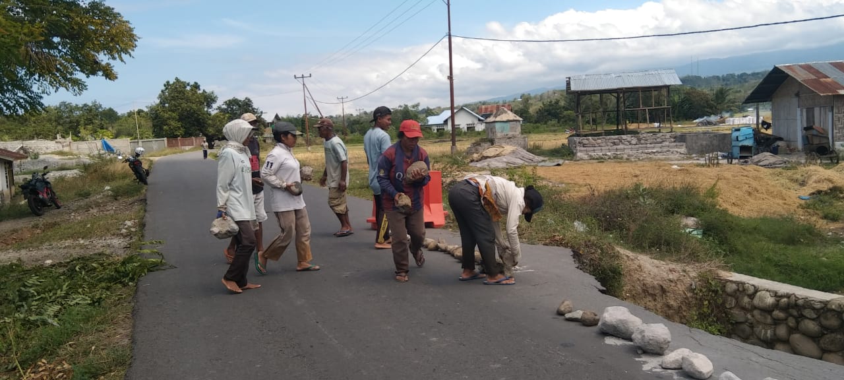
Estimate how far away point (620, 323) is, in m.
4.754
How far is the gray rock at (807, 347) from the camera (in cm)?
666.0
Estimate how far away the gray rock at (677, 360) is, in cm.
413.3
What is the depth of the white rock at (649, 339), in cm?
437.9
